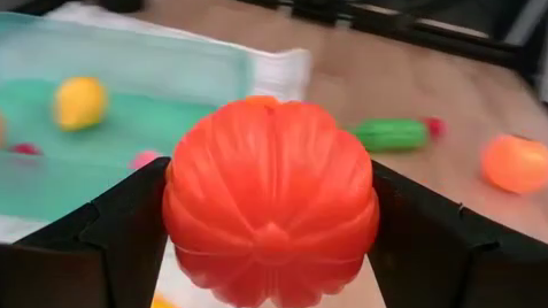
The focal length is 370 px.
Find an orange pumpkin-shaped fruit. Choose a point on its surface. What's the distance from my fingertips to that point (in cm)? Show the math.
Where the fingertips would meet: at (265, 178), depth ≈ 11.0 cm
Orange pumpkin-shaped fruit: at (271, 200), depth ≈ 7.2 cm
Ahead = object depth − fingertip depth = 7.2 − 11.0 = -3.8 cm
Right of the fingertips ≈ -0.2 cm
Down from the fingertips ≈ -0.2 cm
Straight-line distance = √(ahead² + right² + down²) = √((-3.8)² + (-0.2)² + (-0.2)²) = 3.8 cm
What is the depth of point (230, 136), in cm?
7.7
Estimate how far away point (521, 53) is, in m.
0.612
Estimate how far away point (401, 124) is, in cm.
37.9
